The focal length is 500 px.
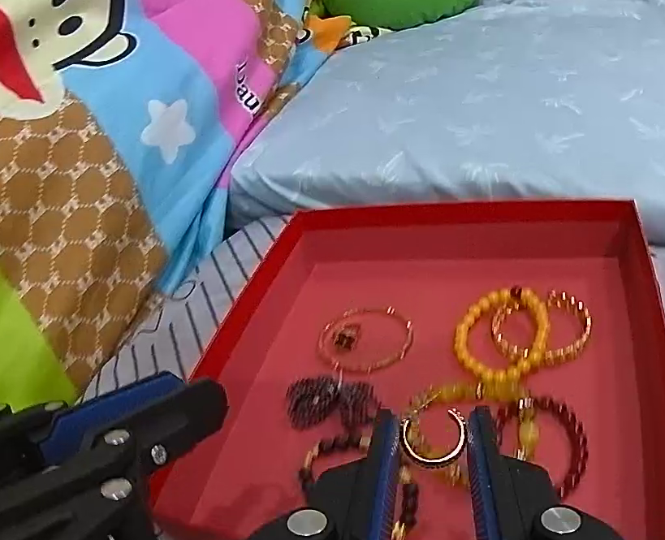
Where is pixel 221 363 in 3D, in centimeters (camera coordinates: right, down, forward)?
(-6.7, 5.3, 28.9)

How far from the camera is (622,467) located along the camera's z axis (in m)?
0.19

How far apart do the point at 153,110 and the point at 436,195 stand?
273mm

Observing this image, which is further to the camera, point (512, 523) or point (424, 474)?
point (424, 474)

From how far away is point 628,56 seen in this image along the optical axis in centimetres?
52.9

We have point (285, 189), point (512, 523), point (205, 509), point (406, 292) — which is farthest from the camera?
point (285, 189)

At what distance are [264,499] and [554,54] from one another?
0.61m

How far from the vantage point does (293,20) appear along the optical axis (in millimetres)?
658

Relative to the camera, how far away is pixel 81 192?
385 millimetres

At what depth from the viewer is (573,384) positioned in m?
0.24

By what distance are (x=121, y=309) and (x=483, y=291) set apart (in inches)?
11.65

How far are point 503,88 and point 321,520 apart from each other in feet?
1.73

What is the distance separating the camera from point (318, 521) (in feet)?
0.24

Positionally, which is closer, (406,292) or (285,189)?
(406,292)

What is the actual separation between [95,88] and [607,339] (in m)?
0.46

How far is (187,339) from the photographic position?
0.37 metres

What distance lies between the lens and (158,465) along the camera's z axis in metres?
0.12

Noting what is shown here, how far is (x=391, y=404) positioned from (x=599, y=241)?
17.7 cm

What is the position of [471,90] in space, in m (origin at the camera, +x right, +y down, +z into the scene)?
(0.146, -0.201, 0.517)

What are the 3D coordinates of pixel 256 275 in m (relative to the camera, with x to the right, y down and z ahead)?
(-0.049, 0.003, 0.326)

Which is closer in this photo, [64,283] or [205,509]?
[205,509]

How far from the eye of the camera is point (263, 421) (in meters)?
0.29

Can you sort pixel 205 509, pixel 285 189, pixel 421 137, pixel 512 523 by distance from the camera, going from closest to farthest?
pixel 512 523 → pixel 205 509 → pixel 421 137 → pixel 285 189
